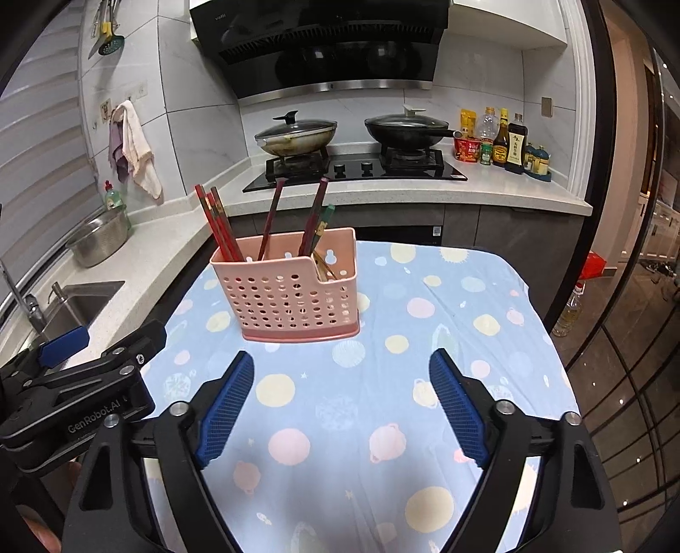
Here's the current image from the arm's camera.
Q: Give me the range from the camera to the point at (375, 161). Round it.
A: approximately 0.95 metres
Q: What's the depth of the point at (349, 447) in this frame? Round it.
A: approximately 0.25 metres
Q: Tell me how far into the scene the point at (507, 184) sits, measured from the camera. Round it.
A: approximately 0.74 metres
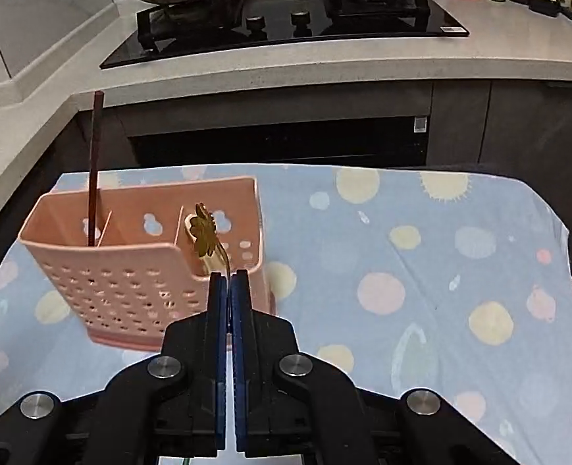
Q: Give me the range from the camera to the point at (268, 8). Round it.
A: approximately 0.89 metres
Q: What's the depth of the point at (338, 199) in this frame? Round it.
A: approximately 0.47 metres
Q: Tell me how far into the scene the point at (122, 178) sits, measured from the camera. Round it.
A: approximately 0.52 metres
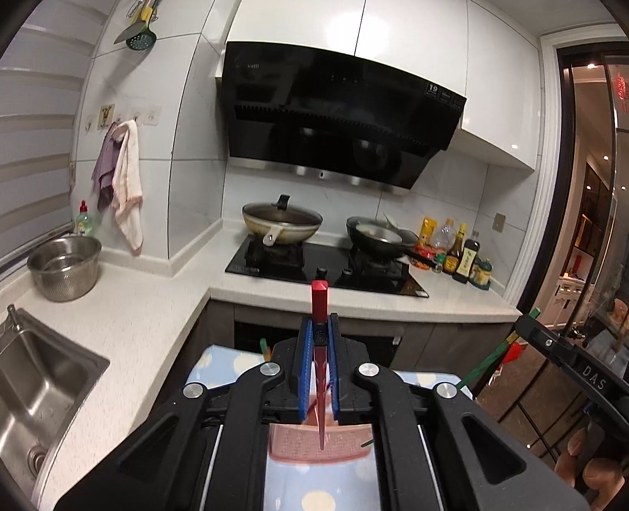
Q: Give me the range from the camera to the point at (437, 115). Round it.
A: approximately 0.75 metres
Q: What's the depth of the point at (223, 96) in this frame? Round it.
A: approximately 0.74 metres
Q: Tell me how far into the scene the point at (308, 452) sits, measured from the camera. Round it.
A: approximately 0.31 metres
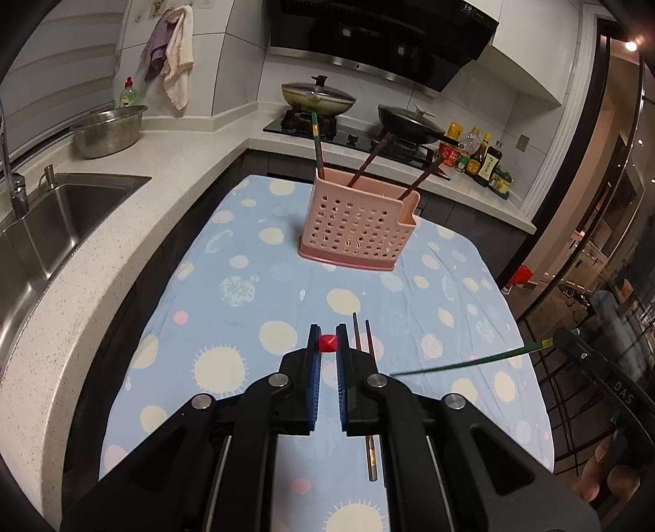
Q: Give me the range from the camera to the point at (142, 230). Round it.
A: approximately 0.30 metres
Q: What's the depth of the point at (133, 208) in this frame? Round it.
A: approximately 0.32 metres
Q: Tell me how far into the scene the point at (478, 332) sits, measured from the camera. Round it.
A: approximately 0.40 metres
